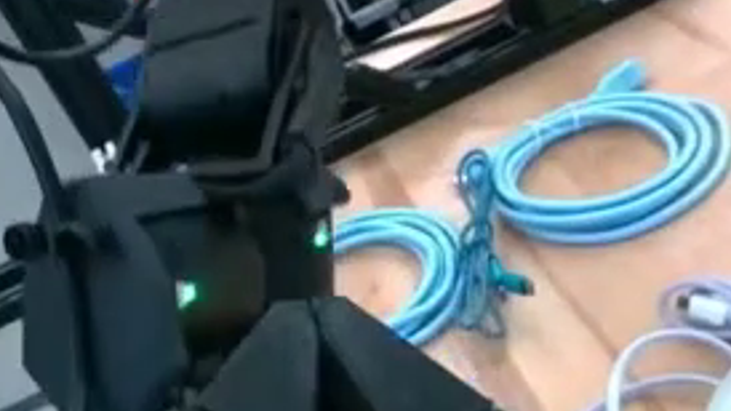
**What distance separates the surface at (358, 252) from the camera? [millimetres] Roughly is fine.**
The camera is separated from the surface at (358, 252) by 607 millimetres.

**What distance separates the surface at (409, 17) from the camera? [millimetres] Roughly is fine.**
The camera is separated from the surface at (409, 17) by 2340 millimetres.

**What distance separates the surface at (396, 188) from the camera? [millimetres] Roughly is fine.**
The camera is separated from the surface at (396, 188) by 656 millimetres.

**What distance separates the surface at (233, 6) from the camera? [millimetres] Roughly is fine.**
The camera is separated from the surface at (233, 6) by 325 millimetres.

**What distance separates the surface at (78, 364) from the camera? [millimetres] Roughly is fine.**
The camera is separated from the surface at (78, 364) by 255 millimetres.

